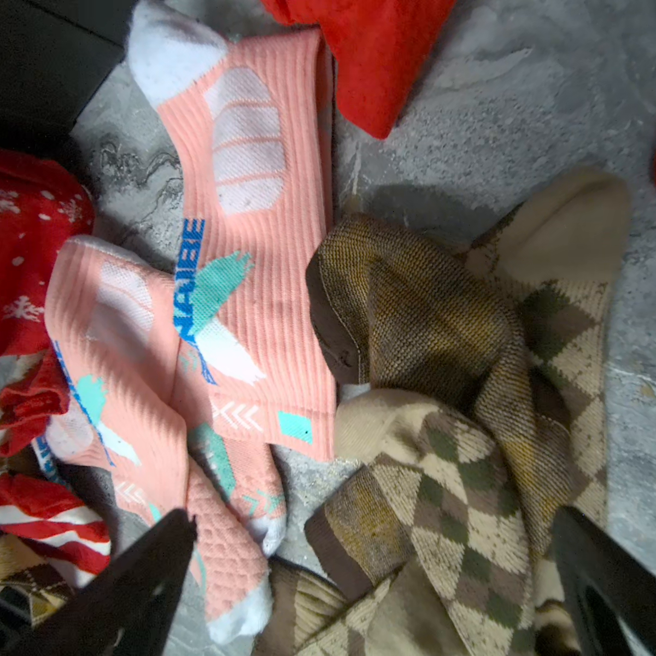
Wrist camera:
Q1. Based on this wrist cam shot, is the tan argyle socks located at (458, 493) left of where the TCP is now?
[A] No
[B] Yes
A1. A

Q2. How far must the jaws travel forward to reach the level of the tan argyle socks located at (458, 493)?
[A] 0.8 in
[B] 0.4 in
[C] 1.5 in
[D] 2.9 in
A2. C

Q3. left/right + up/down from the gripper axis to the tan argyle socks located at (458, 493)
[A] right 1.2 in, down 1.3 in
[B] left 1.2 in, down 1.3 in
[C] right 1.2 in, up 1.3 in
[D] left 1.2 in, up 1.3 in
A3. A

